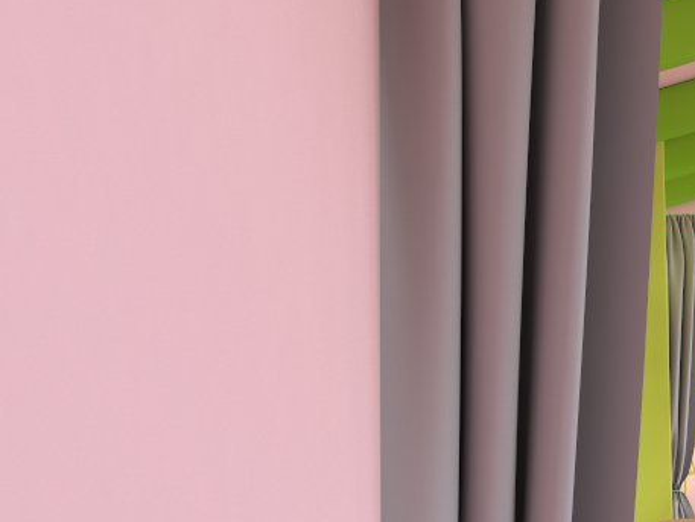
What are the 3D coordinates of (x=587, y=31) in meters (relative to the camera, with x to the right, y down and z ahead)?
(0.30, -0.29, 1.70)

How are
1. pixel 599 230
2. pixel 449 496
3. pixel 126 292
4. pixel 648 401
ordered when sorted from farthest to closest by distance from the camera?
1. pixel 648 401
2. pixel 599 230
3. pixel 449 496
4. pixel 126 292

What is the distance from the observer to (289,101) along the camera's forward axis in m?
1.05

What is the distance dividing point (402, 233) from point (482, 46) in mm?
262

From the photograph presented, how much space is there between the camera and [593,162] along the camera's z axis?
181cm

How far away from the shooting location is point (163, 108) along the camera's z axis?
67 centimetres

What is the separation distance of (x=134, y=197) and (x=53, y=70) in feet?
0.36

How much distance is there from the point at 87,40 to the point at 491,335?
3.88 feet

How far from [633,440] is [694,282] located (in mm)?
8174

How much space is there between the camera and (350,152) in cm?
143

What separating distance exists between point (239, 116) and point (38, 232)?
14.7 inches

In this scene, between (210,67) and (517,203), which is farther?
(517,203)

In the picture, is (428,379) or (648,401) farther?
(648,401)

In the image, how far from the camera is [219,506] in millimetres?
765

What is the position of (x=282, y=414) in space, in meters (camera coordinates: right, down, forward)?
(-0.05, 0.11, 0.97)

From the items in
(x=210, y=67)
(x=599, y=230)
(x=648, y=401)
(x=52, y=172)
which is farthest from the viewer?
(x=648, y=401)

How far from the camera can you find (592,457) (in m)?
1.76

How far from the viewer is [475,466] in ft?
5.54

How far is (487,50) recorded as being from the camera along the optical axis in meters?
1.73

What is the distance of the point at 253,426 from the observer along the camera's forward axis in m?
0.87

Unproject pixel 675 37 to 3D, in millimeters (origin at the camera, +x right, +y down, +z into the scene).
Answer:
(1345, -920, 5465)

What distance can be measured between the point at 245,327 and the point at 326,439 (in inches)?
14.3

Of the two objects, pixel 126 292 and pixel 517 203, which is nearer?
pixel 126 292
